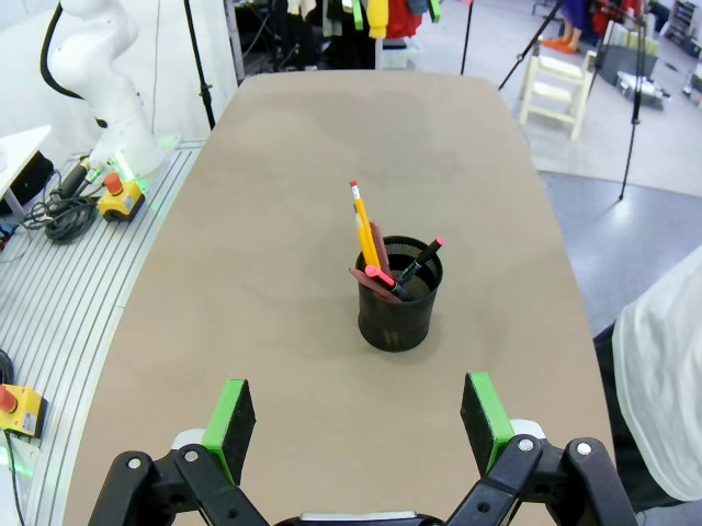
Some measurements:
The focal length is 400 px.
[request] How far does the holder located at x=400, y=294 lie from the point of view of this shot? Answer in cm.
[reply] 37.2 centimetres
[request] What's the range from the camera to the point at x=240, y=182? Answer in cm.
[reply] 62.1 centimetres
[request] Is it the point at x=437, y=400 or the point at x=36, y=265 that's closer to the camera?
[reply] The point at x=437, y=400
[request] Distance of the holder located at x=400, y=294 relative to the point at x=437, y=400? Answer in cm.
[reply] 12.3 centimetres
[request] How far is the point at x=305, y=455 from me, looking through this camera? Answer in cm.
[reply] 36.3 centimetres
